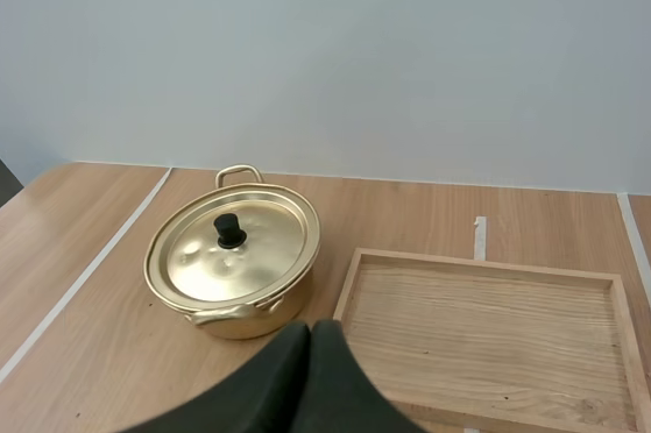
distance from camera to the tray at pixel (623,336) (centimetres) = 38.5
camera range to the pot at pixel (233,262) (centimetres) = 41.7
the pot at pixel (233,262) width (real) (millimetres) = 167
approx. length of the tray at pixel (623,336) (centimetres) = 26.0
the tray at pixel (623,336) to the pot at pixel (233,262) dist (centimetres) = 34.9
